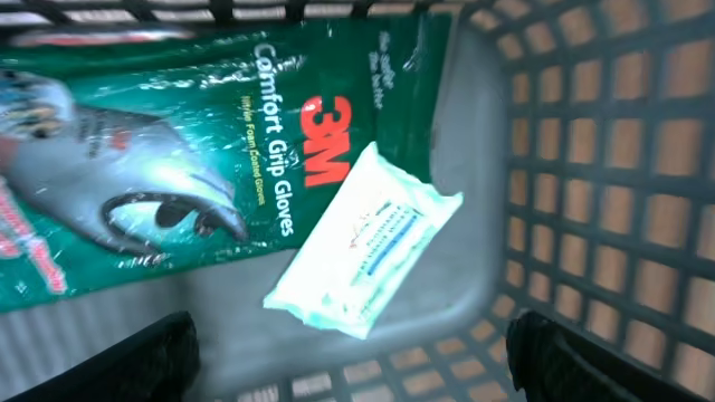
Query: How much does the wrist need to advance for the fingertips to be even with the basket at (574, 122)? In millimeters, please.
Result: about 131 mm
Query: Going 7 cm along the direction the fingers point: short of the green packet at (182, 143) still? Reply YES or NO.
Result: YES
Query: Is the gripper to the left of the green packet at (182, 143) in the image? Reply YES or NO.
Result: NO
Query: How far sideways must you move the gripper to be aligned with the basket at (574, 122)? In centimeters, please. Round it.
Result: right by 12 cm
